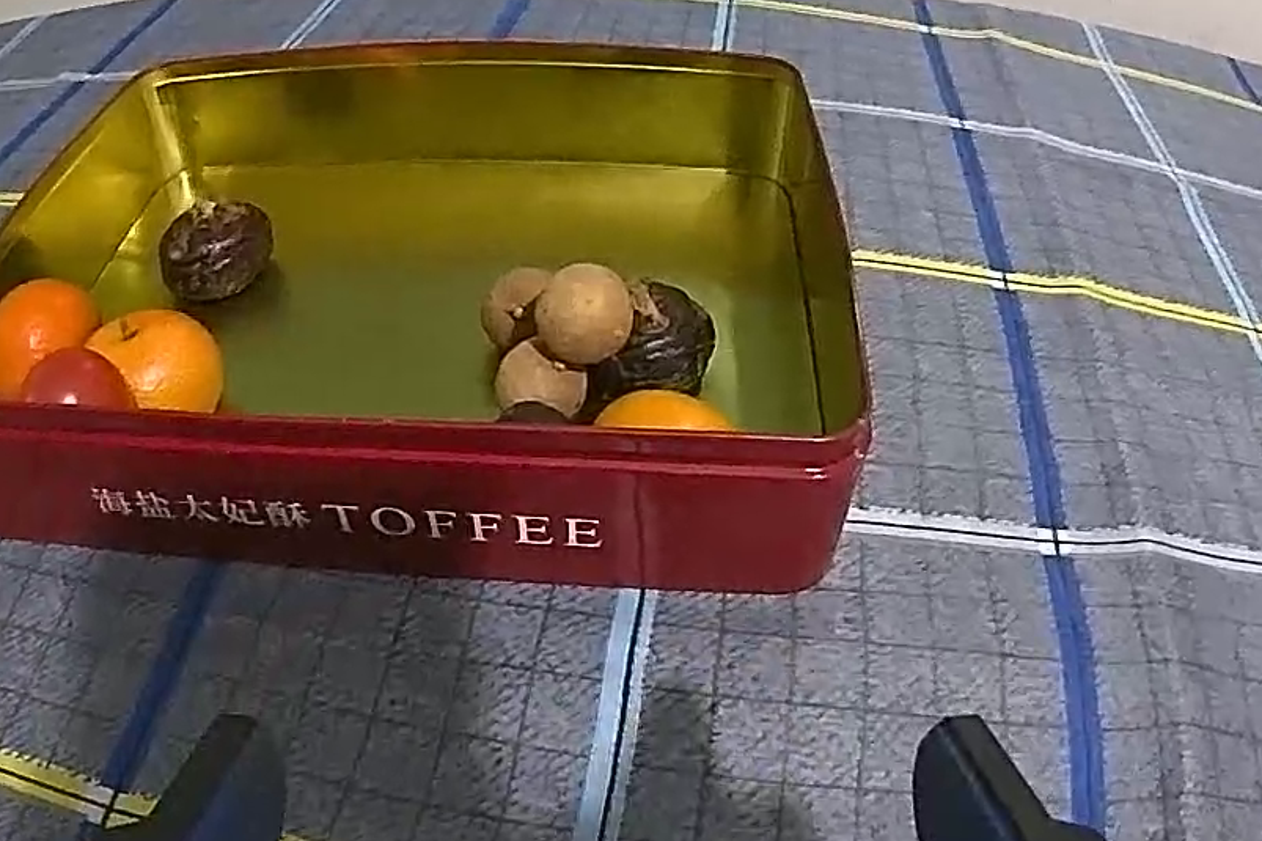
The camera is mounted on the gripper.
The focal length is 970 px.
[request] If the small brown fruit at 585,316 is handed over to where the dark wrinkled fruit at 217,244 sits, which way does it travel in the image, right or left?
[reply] left
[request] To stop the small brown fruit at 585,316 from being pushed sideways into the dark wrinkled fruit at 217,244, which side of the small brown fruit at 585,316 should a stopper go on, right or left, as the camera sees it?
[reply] left
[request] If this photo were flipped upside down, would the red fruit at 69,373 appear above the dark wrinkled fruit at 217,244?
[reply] yes
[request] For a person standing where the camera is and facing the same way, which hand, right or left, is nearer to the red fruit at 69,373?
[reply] left
